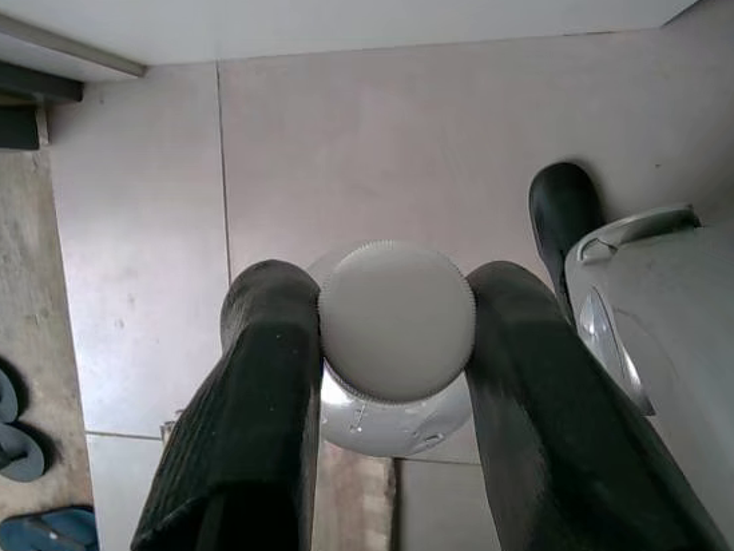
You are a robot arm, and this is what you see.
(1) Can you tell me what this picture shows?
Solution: Seen from above, two dark gripper fingers are on either side of a clear container with a round pale lid, over a light tiled floor with some footwear at the left edge.
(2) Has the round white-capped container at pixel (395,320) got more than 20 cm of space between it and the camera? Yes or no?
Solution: No
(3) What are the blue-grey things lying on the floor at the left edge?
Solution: They look like flip-flops or sandals.
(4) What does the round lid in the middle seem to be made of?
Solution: It seems to be made of plastic.
